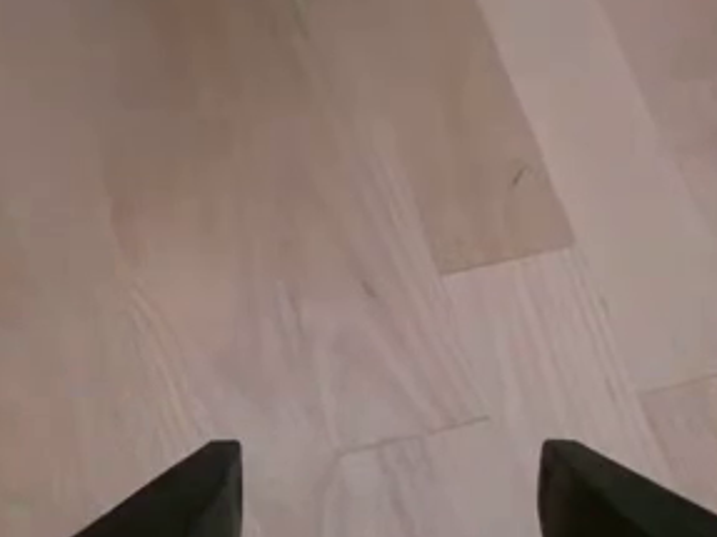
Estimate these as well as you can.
- Which is farther out, pixel (698, 76) or pixel (598, 293)? Reply in plain English.
- pixel (698, 76)
- In this picture, how far from the camera is pixel (283, 43)? Reply in plain English.
- Maybe 0.282 meters.
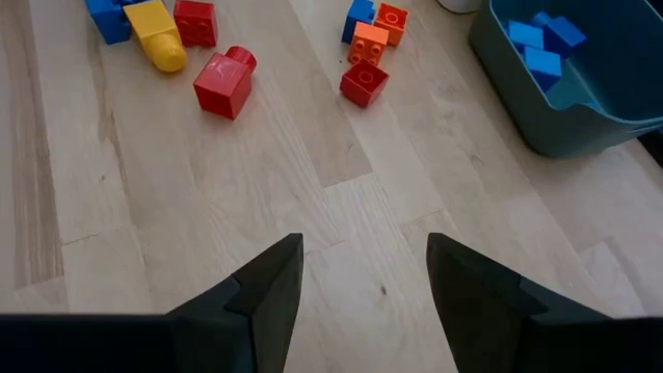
- Which is farther out, pixel (491, 193) or pixel (316, 257)? Reply in plain English.
- pixel (491, 193)
- In this picture, how far from the camera is pixel (365, 194)? Reply in plain English.
- Maybe 0.279 meters.
